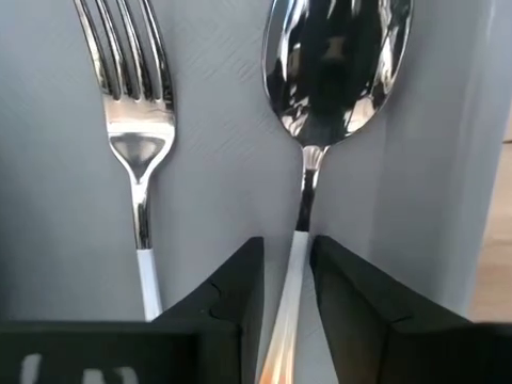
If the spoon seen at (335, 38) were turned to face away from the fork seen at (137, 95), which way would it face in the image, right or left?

right

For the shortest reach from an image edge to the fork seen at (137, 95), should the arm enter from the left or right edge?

left

